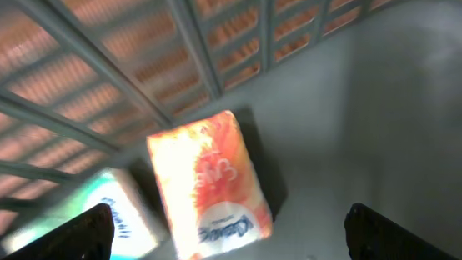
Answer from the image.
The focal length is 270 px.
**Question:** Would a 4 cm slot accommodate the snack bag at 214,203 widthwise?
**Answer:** No.

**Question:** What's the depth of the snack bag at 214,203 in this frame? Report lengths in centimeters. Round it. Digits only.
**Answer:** 14

